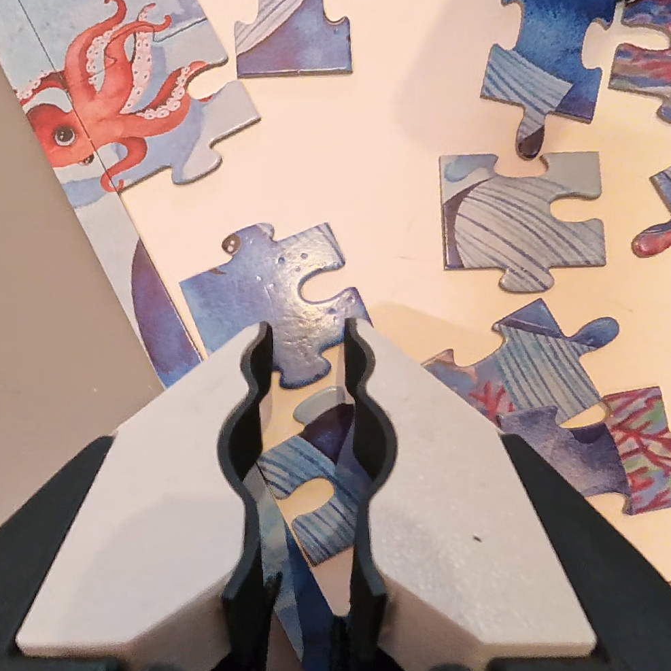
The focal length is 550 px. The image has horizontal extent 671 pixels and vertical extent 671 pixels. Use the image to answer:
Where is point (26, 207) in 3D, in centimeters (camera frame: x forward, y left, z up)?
(15.9, 9.0, 3.6)

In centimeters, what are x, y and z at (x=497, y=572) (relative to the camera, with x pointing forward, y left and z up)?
(6.9, -2.1, -3.1)

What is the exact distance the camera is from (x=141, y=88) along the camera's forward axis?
167 mm

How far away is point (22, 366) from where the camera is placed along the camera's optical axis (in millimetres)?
152

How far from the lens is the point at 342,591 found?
14.6 centimetres

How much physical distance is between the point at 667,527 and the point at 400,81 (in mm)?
150

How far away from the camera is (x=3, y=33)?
0.168 metres

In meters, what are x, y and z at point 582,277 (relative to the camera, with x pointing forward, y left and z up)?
(0.165, -0.071, 0.015)

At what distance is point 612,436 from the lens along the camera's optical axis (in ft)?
0.516

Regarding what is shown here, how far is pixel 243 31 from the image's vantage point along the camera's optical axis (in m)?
0.172

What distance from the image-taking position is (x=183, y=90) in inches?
6.61

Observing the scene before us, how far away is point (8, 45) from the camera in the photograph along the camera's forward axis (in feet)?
0.549

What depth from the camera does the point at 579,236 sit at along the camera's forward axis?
0.167m
